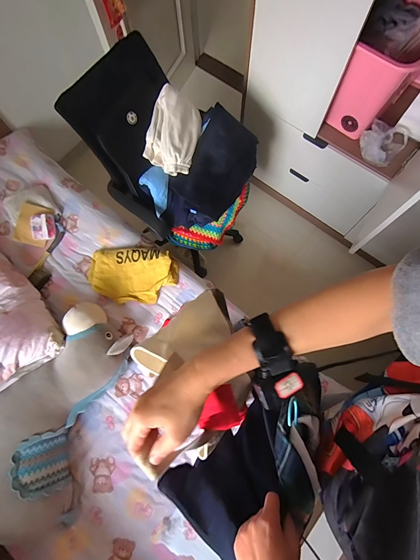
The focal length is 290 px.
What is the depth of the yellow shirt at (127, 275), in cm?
127.1
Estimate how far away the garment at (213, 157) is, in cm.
118.7
